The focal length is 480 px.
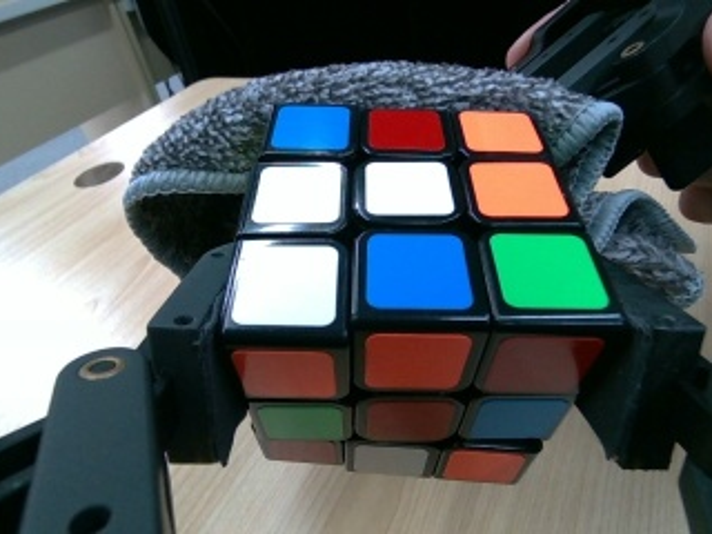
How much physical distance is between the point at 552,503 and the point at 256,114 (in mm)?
168

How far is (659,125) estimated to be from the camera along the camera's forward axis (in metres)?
0.126

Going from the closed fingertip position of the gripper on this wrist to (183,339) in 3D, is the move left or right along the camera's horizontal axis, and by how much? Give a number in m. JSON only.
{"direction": "left", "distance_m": 0.035}

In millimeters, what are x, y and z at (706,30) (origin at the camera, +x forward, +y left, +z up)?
(114, -83, 56)

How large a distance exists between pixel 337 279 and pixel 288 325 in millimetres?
11

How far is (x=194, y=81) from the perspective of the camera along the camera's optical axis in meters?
1.462

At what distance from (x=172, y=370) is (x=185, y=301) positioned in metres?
0.012

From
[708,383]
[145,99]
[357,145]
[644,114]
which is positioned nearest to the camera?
[708,383]

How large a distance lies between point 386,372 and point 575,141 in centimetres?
7.9

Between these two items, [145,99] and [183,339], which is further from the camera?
[145,99]

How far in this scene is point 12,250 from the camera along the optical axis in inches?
14.92

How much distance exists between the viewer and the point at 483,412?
91 millimetres

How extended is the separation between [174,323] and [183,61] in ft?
5.140

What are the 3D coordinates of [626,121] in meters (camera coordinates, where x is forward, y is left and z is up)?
(0.126, -0.071, 0.038)

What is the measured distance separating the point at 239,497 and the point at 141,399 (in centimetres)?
15.2

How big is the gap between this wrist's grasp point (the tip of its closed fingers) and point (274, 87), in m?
0.056

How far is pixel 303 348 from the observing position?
0.251 feet

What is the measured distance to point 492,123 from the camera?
0.102m

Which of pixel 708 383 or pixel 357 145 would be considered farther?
pixel 357 145

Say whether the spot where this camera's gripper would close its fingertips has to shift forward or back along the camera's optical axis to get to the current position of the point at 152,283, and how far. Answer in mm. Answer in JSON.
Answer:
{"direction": "forward", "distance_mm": 205}

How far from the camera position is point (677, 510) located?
0.169 m

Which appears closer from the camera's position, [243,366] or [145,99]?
[243,366]

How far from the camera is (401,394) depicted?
0.285ft

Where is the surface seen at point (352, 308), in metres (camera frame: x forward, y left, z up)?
(0.077, 0.001, -0.007)

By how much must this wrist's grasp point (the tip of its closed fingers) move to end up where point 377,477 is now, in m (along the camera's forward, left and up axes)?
(0.082, 0.000, -0.083)

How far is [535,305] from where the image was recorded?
0.249ft

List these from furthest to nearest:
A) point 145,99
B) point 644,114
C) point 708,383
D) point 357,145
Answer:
point 145,99
point 644,114
point 357,145
point 708,383
